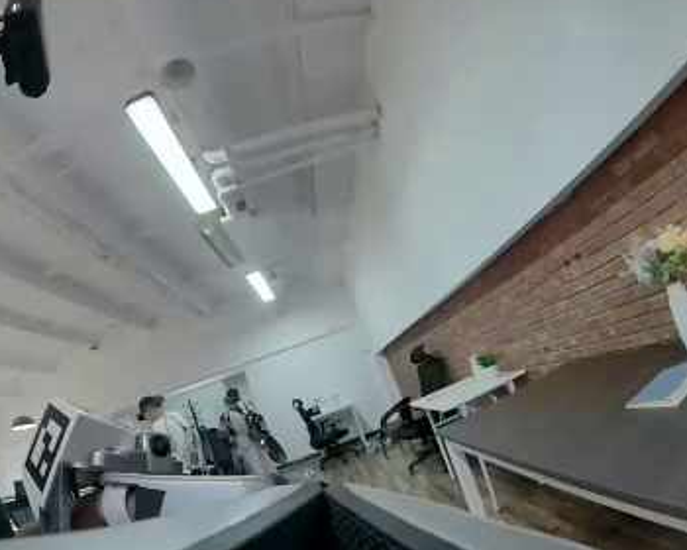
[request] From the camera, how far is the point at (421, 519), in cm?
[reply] Approximately 6.4 centimetres.
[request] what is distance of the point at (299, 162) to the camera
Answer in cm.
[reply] Somewhere near 227.7 centimetres.
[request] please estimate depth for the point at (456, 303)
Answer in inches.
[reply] Roughly 90.2 inches from the viewpoint.
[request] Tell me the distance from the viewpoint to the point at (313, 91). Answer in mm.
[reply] 2185 millimetres from the camera.
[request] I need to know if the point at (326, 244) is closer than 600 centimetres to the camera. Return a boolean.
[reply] True
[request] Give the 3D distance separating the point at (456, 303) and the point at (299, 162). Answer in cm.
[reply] About 163.2 centimetres.
